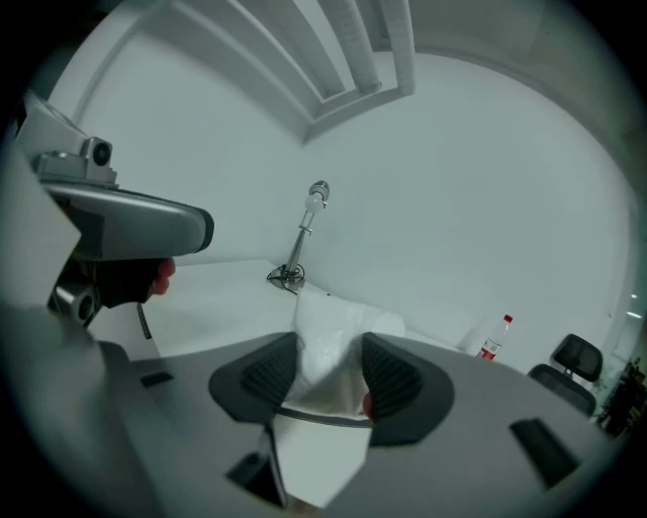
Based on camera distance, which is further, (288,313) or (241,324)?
(288,313)

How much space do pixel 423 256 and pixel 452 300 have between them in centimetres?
21.4

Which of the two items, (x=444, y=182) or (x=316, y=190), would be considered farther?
(x=444, y=182)

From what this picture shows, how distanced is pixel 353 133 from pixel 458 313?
937 millimetres

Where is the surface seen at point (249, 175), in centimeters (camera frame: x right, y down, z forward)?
(-33.5, -35.8, 57.8)

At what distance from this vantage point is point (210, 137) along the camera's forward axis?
1.255 ft

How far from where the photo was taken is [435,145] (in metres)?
0.48

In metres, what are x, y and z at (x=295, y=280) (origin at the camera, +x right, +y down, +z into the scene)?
(-0.127, 0.096, 0.624)

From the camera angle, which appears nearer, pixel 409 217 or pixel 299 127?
pixel 409 217

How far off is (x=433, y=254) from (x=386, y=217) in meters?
0.23

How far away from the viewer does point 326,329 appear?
0.11m

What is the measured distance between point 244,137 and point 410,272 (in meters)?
0.87

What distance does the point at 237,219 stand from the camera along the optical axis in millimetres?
606

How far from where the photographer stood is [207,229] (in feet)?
0.24

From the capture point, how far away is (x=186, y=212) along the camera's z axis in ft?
0.20

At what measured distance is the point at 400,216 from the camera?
564 millimetres

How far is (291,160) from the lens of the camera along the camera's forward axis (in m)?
0.73

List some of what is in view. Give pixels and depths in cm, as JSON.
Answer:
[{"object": "tissues", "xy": [324, 317], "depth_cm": 11.7}]
